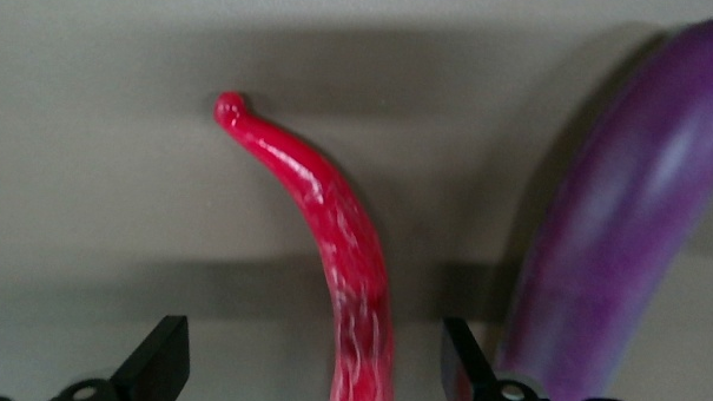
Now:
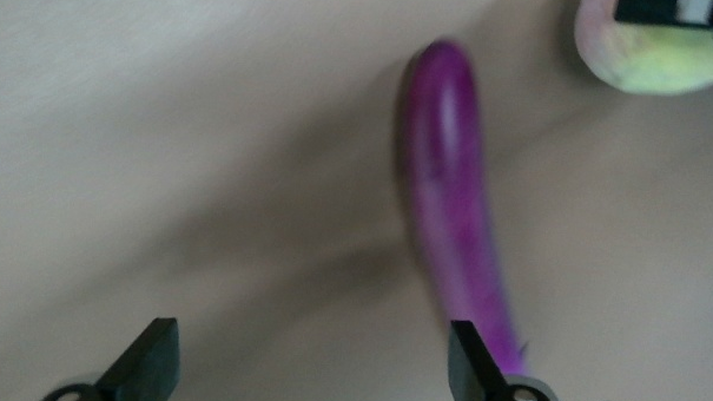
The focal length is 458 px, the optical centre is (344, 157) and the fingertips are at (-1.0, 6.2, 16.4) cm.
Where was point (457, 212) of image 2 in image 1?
[607, 280]
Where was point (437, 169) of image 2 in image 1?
[620, 206]
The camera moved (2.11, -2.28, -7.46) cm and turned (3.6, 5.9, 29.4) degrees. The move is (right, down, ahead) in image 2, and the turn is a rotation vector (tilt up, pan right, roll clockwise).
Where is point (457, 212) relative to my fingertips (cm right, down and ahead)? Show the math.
In image 1: (607, 280)
Lens distortion: small
Corrected for the turn = (607, 280) rotated by (-3.6, -5.9, -29.4) degrees = (583, 174)
Disparity in x = 583 - 457 = 126 px
Pixels from centre = 583 - 344 = 239 px
Depth = (focal length * move right - pixels from centre * move ahead) / disparity = (458 * 2.11 - 239 * (-7.46)) / 126 = (966.38 - (-1782.94)) / 126 = 2749.32 / 126 = 21.8 cm
Right of the camera = (x - centre x) * depth / focal length = (457 - 344) * 21.8 / 458 = 5.4 cm
Down from the camera = (y - centre y) * depth / focal length = (212 - 157) * 21.8 / 458 = 2.6 cm
Offset = (right, down, depth) - fingertips = (5.4, 2.6, 21.8) - (-1.0, 6.2, 16.4) = (6.4, -3.6, 5.4) cm
Between the fingers? no
